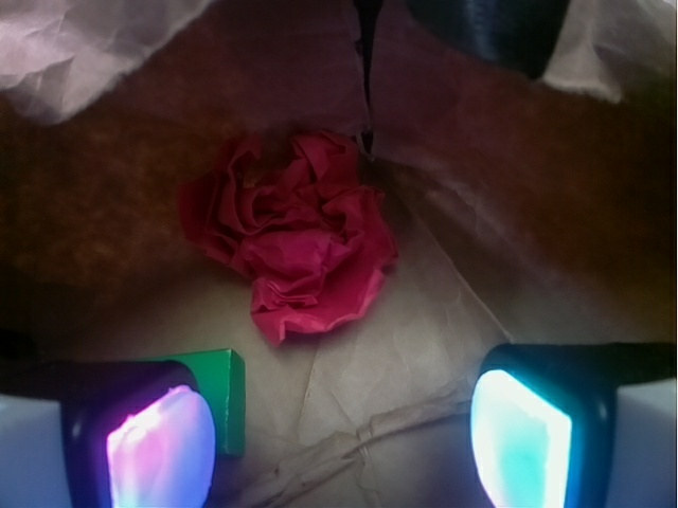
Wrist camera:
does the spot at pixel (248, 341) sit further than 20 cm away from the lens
no
